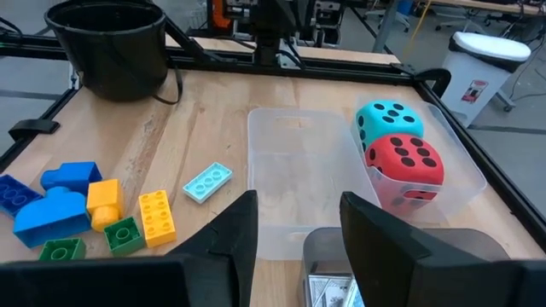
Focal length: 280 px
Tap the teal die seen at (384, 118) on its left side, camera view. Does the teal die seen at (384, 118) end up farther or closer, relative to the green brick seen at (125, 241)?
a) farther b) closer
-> a) farther
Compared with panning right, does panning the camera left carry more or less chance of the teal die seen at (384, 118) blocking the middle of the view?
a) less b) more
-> a) less
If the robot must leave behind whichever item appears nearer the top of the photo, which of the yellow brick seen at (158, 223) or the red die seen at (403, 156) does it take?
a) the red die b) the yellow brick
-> b) the yellow brick
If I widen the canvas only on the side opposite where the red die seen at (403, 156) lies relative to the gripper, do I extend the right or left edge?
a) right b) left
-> b) left
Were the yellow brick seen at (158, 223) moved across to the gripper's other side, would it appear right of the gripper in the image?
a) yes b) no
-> a) yes
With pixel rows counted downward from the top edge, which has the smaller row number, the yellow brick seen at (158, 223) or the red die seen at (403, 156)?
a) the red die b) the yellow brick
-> a) the red die
